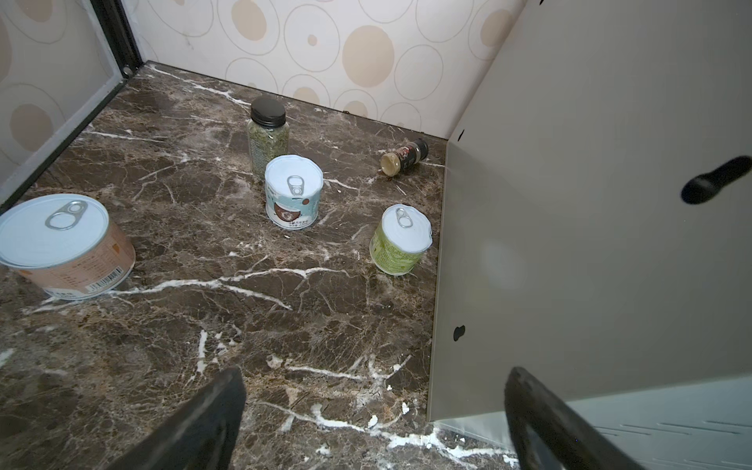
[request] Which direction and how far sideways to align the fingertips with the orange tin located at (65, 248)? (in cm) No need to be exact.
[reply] Left: 26cm.
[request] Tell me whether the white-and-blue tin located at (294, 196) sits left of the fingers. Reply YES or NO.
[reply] YES.
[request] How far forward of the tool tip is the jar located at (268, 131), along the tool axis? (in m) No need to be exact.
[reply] 0.30m.
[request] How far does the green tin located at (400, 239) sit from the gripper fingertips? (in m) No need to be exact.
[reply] 0.26m.
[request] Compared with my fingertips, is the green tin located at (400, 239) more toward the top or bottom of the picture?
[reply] Top.
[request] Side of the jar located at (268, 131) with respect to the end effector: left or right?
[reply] Left.
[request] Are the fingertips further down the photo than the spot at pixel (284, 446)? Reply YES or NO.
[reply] NO.
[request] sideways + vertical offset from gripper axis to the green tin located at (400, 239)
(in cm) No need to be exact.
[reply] Right: 4cm / down: 7cm.
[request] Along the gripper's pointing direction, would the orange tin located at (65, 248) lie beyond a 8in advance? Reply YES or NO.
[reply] NO.
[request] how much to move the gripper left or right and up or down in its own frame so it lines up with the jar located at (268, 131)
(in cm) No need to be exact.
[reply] Left: 13cm / up: 5cm.
